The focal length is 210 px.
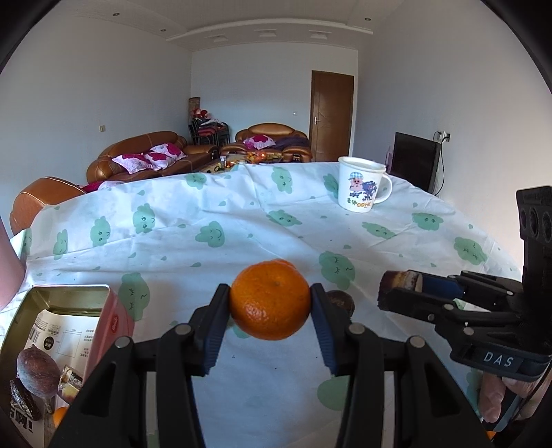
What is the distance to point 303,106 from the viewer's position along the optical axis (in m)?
3.664

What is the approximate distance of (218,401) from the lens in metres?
0.115

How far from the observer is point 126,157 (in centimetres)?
189.2

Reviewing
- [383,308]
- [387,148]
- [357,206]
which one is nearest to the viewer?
[383,308]

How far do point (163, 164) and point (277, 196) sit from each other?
2.446 m

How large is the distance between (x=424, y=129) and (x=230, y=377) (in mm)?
2487

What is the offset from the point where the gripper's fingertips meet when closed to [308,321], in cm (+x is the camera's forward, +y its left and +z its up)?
(5.3, -3.6, -4.5)

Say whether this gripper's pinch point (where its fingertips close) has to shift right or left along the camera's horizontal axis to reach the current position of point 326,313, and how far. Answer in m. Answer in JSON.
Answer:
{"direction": "right", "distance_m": 0.026}

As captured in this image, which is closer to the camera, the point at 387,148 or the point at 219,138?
the point at 387,148

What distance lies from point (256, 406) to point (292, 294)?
9.5 cm

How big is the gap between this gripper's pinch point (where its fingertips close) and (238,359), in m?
0.072

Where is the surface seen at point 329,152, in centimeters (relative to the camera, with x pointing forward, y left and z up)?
(407.5, -125.4, 174.7)

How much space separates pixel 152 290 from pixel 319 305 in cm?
19.0

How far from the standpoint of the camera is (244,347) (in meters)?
0.159

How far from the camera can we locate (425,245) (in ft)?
0.952

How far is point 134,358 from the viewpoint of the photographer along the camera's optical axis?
0.193ft

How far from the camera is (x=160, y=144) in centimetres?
271.0

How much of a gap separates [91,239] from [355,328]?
0.406 meters

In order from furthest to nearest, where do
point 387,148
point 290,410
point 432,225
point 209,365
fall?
point 387,148
point 432,225
point 290,410
point 209,365

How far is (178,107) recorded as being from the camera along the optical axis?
133.63 inches

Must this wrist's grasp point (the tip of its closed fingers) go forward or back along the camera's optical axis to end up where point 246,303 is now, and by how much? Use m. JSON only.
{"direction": "back", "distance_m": 0.031}

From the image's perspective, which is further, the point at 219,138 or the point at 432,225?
the point at 219,138

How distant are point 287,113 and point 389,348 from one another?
4506mm

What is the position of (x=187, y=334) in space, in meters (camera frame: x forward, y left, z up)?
(0.072, 0.032, -0.039)

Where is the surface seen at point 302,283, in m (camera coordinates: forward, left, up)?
(0.112, -0.018, -0.026)

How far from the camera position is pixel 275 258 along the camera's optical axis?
10.45 inches

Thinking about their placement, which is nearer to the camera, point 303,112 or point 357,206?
point 357,206
